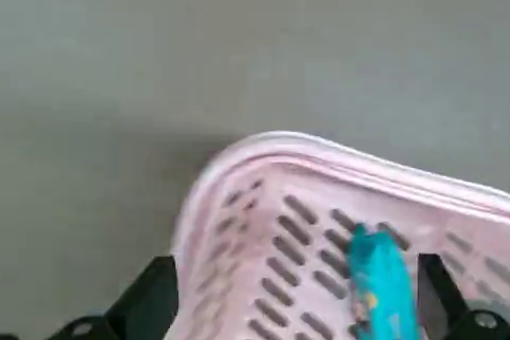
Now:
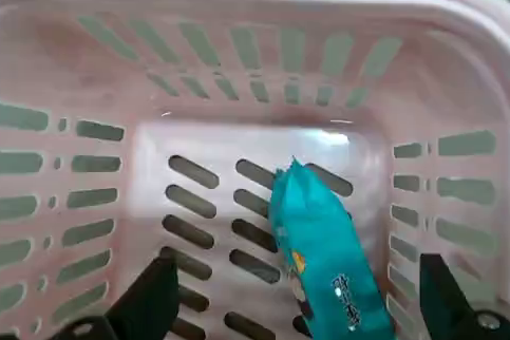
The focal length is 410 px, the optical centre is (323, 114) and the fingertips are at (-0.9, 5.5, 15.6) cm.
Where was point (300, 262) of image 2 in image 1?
[377, 302]
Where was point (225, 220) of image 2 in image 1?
[317, 248]
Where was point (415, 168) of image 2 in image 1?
[463, 258]
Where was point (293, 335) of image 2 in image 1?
[348, 337]
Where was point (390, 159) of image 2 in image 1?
[441, 234]
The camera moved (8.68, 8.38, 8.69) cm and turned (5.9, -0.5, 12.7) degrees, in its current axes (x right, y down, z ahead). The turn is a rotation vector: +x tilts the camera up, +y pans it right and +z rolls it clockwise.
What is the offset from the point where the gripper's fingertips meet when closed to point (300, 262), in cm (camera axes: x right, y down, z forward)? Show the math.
Same point in image 1: (377, 302)
Lens distortion: small
Corrected for the turn = (377, 302) rotated by (-5.9, 0.5, -12.7) degrees = (431, 338)
Disparity in x = 431 - 300 = 131 px
Pixels from centre = 431 - 323 = 108 px
Depth = (focal length · move right - pixels from centre · move ahead) / disparity = (410 · 8.68 - 108 · 8.69) / 131 = (3558.8 - 938.52) / 131 = 2620.28 / 131 = 20.0 cm
Right of the camera = (x - centre x) · depth / focal length = (300 - 323) · 20.0 / 410 = -1.1 cm
Down from the camera = (y - centre y) · depth / focal length = (262 - 114) · 20.0 / 410 = 7.2 cm
From the fingertips = (right, down, depth) - fingertips = (-1.1, 7.2, 20.0) - (-0.9, 5.5, 15.6) = (-0.2, 1.7, 4.4) cm
Between the fingers? no
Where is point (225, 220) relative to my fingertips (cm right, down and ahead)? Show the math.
Same point in image 1: (317, 248)
Lens distortion: small
Corrected for the turn = (317, 248) rotated by (-5.9, 0.5, -12.7) degrees = (356, 294)
Disparity in x = 356 - 225 = 131 px
Pixels from centre = 356 - 323 = 33 px
Depth = (focal length · move right - pixels from centre · move ahead) / disparity = (410 · 8.68 - 33 · 8.69) / 131 = (3558.8 - 286.77) / 131 = 3272.03 / 131 = 25.0 cm
Right of the camera = (x - centre x) · depth / focal length = (225 - 323) · 25.0 / 410 = -6.0 cm
Down from the camera = (y - centre y) · depth / focal length = (220 - 114) · 25.0 / 410 = 6.5 cm
From the fingertips = (right, down, depth) - fingertips = (-6.0, 6.5, 25.0) - (-0.9, 5.5, 15.6) = (-5.1, 1.0, 9.4) cm
Between the fingers? no
